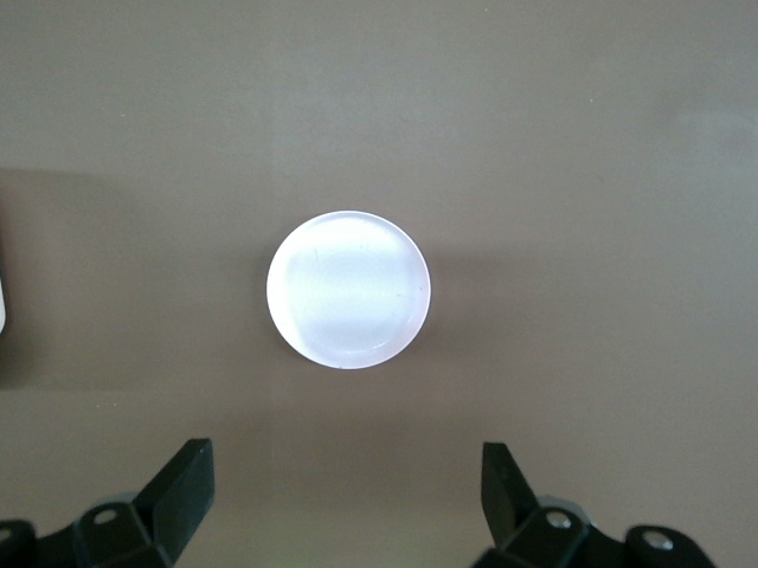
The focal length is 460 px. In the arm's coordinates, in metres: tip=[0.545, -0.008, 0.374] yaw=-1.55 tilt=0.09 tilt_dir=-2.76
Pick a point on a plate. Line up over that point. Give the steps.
Plate: pixel (348, 286)
Spot straight below the gripper: (358, 273)
Error right in the image ≈ -0.011 m
Error up in the image ≈ -0.017 m
Image right, in the arm's axes = (cos(yaw), sin(yaw)) = (cos(-1.55), sin(-1.55)) = (0.021, -1.000)
Image up, in the arm's axes = (-sin(yaw), cos(yaw)) = (1.000, 0.021)
Move = error right × image right + error up × image up = -0.011 × (0.021, -1.000) + (-0.017) × (1.000, 0.021) = (-0.017, 0.011) m
New position = tip + move = (0.545, -0.008) + (-0.017, 0.011) = (0.528, 0.003) m
Distance to move = √((-0.017)² + 0.011²) = 0.02025 m
Lined up already (within 0.02 m)? 0.02025 ≥ 0.02, so no
